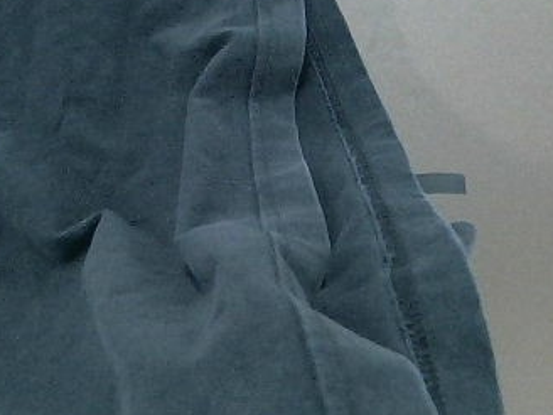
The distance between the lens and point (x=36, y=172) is 0.354m.
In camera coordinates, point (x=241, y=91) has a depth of 0.343m.
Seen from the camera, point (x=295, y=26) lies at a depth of 0.353m.
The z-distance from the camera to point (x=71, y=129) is 0.360m.
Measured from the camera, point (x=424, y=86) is 0.361m away.
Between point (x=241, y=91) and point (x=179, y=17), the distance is 0.055m.
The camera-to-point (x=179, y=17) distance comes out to 0.366m.
